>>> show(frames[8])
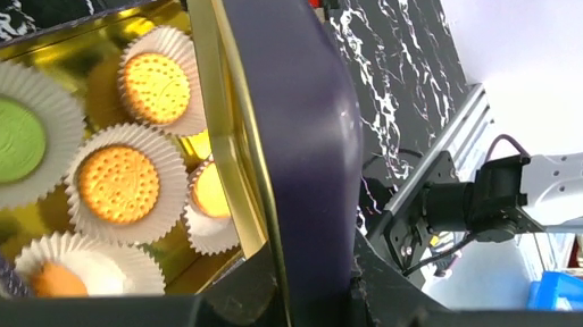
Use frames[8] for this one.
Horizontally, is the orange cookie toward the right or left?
Left
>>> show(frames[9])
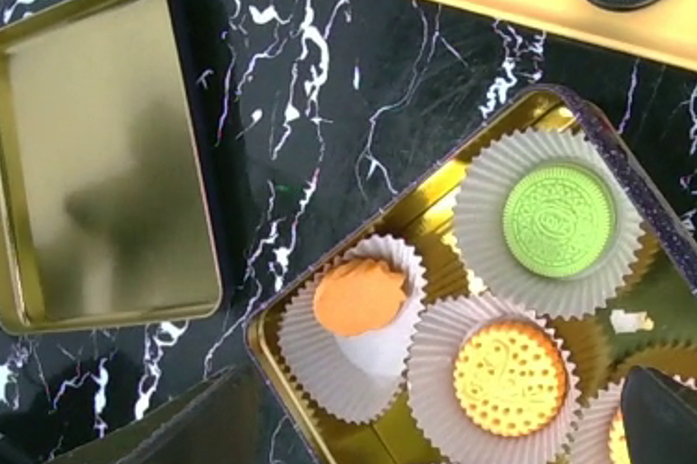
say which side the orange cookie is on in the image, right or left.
Right
